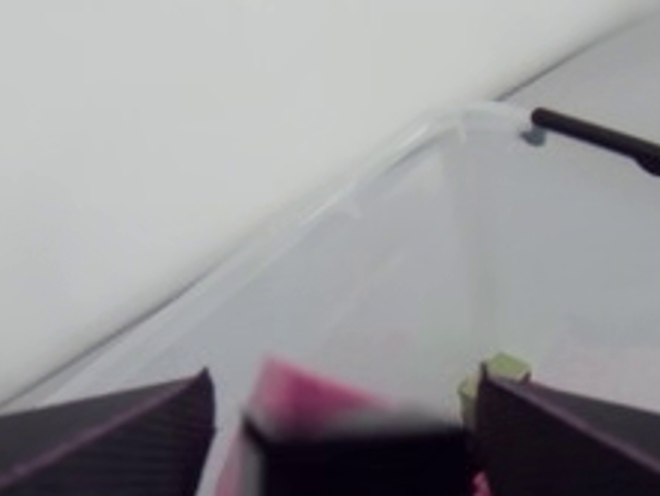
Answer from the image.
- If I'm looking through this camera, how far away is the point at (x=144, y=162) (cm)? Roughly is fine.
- 45 cm
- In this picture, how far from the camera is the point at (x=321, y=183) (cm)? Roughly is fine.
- 54 cm
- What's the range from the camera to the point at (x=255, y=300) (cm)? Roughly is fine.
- 22 cm
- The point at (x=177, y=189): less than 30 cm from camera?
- no
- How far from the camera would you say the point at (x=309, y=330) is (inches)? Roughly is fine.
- 9 in
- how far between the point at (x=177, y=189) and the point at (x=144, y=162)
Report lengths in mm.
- 34 mm
